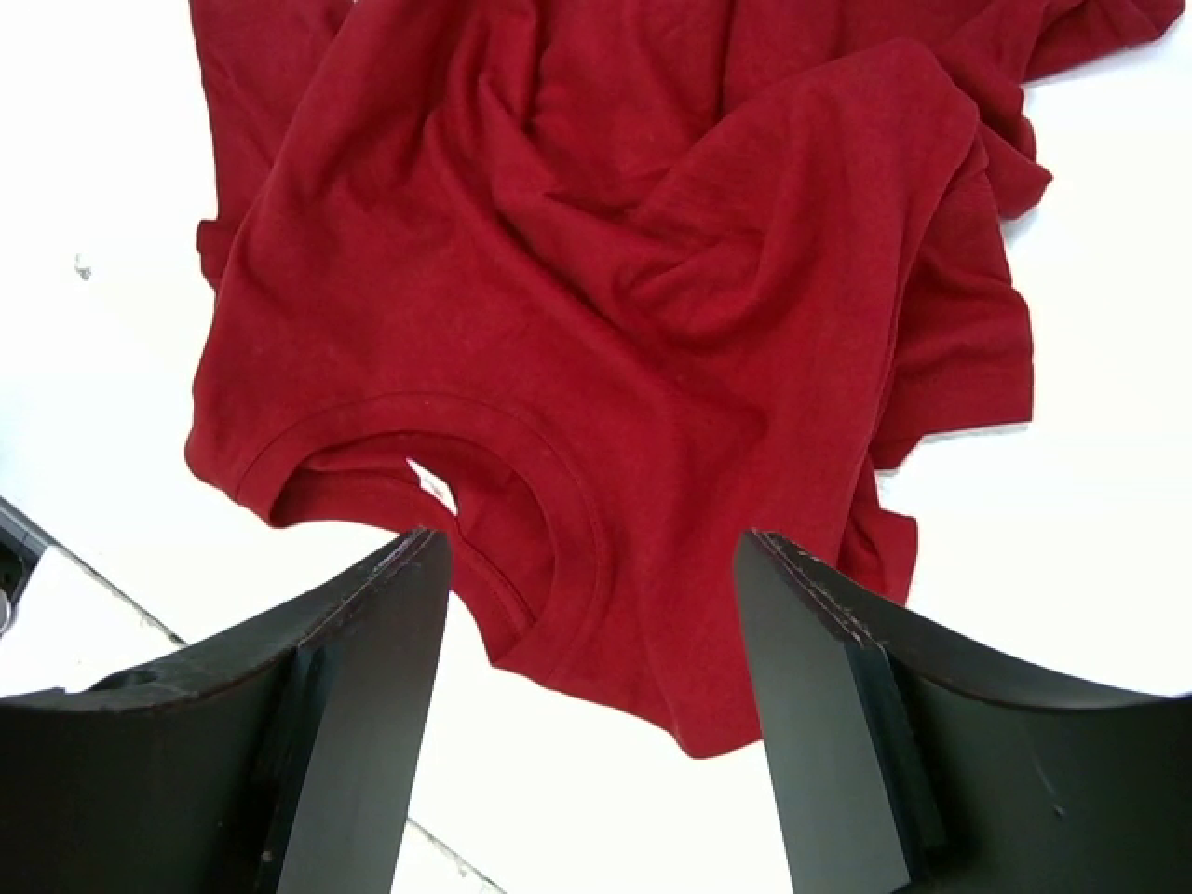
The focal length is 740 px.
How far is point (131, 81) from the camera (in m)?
0.408
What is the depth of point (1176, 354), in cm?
27.8
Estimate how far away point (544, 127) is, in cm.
33.2
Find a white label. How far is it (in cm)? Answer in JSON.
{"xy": [429, 479], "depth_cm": 34.4}
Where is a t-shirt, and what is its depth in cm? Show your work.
Pixel: (598, 289)
Edge pixels: (196, 379), (1030, 379)
Apparent size = 1030 − 196 = 834 px
True size ≈ 36.0 cm
Depth = focal length × true size / apparent size = 740 × 36.0 / 834 = 31.9 cm
